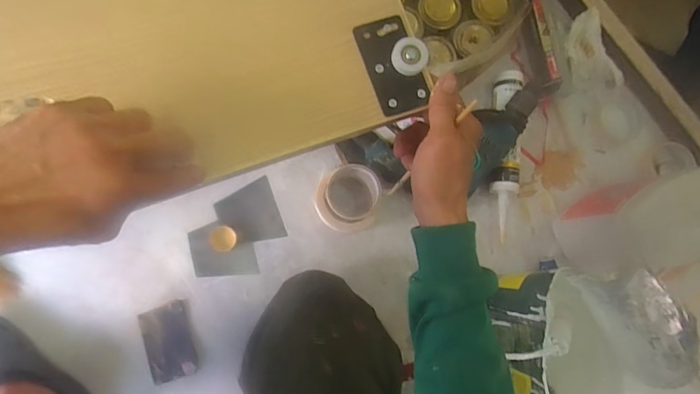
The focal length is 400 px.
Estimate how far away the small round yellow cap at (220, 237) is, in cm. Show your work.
Edges: (208, 238), (237, 238)
Physical span ≈ 4.7 cm
Span in pixels = 237 - 208 = 29 px
Distance = focal length × physical span / span in pixels = 400 × 4.7 / 29 = 64.8 cm
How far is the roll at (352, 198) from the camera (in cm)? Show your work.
Edges: (348, 164), (348, 232)
Physical span ≈ 11.4 cm
Span in pixels = 232 - 164 = 68 px
Distance = focal length × physical span / span in pixels = 400 × 11.4 / 68 = 67.1 cm
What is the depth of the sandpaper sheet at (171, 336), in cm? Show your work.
Edges: (161, 306), (179, 378)
Physical span ≈ 11.8 cm
Span in pixels = √((179 - 161)² + (378 - 306)²) = 74 px
Distance = focal length × physical span / span in pixels = 400 × 11.8 / 74 = 63.8 cm
